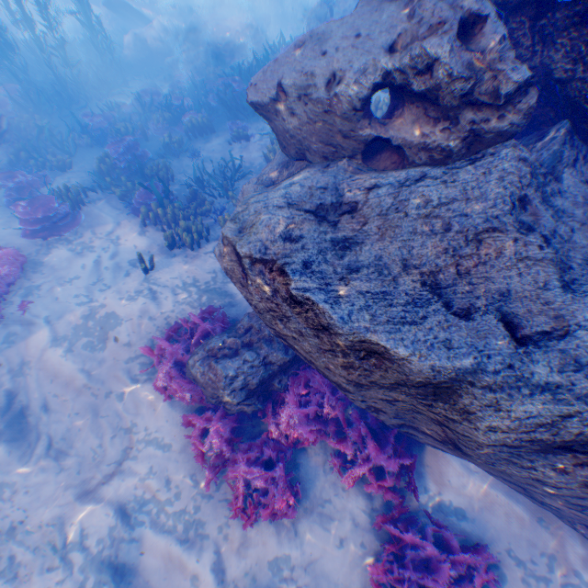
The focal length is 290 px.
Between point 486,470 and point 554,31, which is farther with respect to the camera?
point 486,470

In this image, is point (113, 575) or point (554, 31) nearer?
point (554, 31)

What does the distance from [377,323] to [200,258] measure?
6384mm

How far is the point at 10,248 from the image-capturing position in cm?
764

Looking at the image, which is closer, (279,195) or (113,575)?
(279,195)

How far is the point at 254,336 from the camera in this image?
210 inches

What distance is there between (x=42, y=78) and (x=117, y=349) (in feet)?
56.0

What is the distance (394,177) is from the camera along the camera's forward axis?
405 cm

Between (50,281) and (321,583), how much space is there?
892cm

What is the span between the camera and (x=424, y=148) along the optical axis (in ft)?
13.1

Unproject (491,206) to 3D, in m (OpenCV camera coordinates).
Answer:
(2.34, -1.04, 3.48)

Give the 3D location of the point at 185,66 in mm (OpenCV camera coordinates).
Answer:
(-6365, -13293, 17188)

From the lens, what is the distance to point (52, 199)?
27.4 ft

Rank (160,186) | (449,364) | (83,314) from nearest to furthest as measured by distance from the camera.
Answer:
(449,364), (83,314), (160,186)

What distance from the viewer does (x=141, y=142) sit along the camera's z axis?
12.2m

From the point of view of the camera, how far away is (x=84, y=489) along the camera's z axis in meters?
5.46

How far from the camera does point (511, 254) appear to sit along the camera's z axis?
3320 mm

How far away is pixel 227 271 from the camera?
4.75 metres

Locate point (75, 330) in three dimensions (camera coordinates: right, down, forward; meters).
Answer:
(-5.12, 0.85, 6.90)

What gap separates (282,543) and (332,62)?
740cm

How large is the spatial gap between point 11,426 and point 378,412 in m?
7.29

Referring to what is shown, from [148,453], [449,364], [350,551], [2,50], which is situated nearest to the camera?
[449,364]

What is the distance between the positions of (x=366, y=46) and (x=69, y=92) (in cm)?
1650
